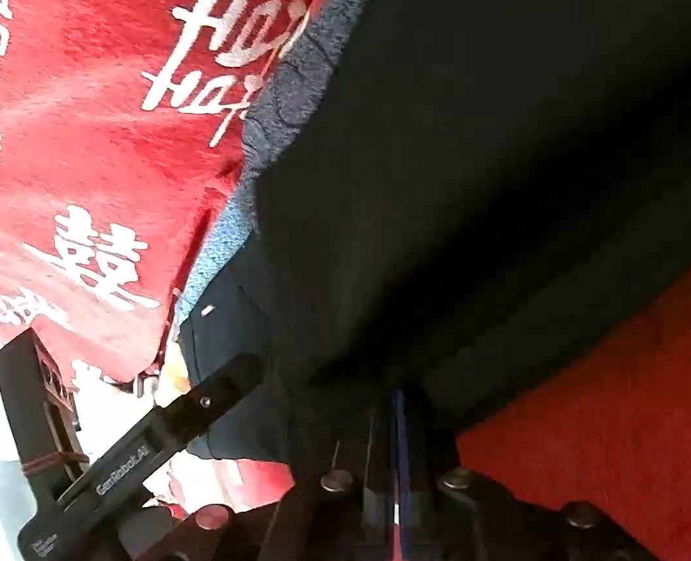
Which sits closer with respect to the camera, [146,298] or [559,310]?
[559,310]

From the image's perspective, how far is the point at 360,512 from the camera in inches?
2.93

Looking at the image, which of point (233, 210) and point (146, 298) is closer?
point (233, 210)

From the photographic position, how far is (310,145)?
13.3 centimetres

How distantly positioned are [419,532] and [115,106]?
0.376 m

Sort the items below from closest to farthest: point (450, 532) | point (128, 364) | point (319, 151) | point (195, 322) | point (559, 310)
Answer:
1. point (450, 532)
2. point (559, 310)
3. point (319, 151)
4. point (195, 322)
5. point (128, 364)

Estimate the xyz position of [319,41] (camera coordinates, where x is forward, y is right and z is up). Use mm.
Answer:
(124, -12, 85)

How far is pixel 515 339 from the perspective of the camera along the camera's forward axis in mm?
104

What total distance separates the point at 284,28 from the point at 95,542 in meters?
0.353

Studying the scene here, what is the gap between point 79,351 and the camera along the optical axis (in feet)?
3.012

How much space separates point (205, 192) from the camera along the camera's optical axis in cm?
40.4

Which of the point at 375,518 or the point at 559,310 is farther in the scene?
the point at 559,310

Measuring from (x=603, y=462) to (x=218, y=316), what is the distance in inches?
11.75

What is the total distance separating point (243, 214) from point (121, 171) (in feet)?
0.608

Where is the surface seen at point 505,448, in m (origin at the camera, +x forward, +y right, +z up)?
(0.119, 0.053, -0.057)

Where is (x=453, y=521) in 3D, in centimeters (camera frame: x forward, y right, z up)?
(6.8, 2.1, -4.9)

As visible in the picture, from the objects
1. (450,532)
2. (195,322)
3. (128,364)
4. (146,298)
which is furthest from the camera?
(128,364)

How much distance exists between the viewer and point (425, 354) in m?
0.124

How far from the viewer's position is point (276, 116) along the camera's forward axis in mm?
152

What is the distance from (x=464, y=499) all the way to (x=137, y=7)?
1.044ft

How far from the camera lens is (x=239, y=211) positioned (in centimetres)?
28.7

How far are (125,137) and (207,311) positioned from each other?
0.616 ft

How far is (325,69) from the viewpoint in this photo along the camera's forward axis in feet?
0.400
